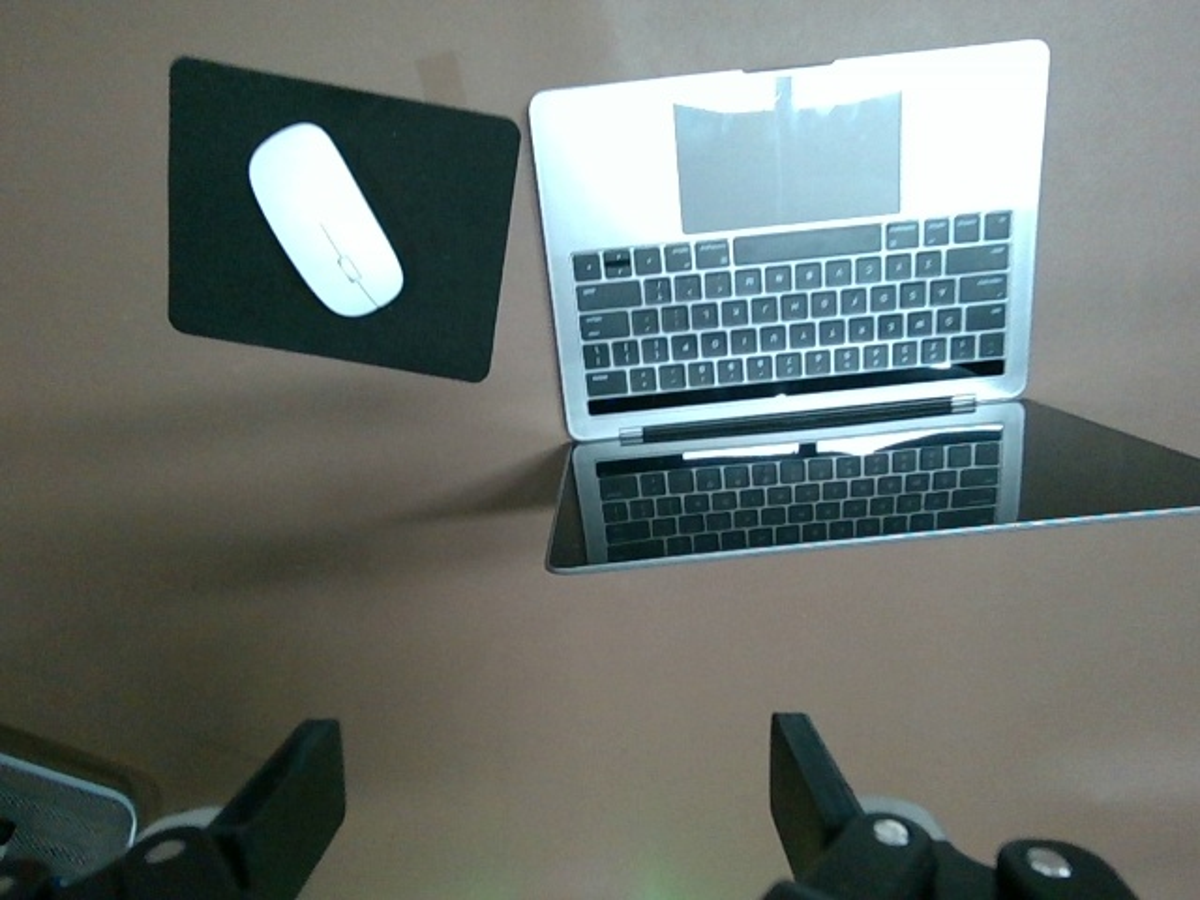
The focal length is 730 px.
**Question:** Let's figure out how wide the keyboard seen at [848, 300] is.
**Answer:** 9.3 cm

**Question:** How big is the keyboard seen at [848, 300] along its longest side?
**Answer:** 27.1 cm

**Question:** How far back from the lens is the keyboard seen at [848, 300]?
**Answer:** 45.6 cm

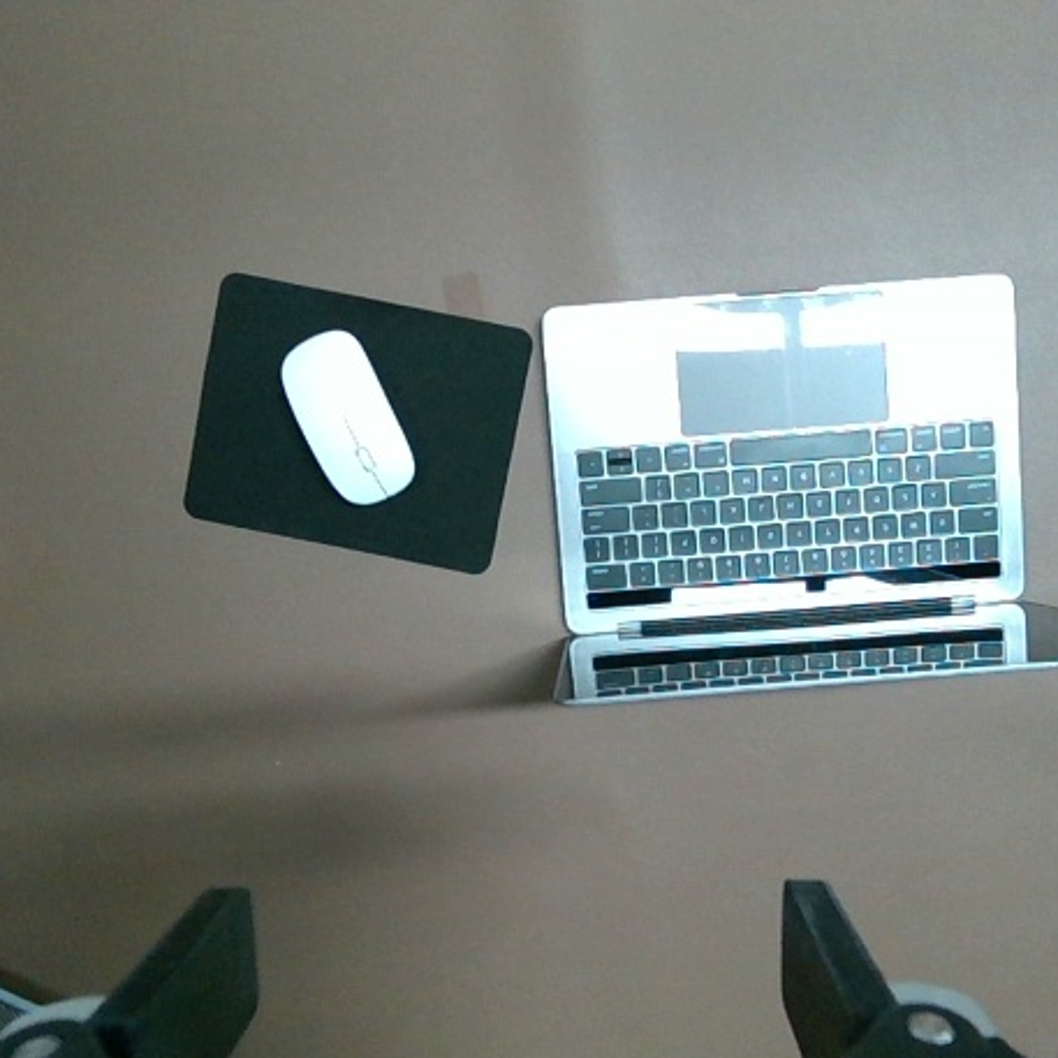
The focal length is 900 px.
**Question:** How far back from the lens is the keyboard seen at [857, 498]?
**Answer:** 58.2 cm

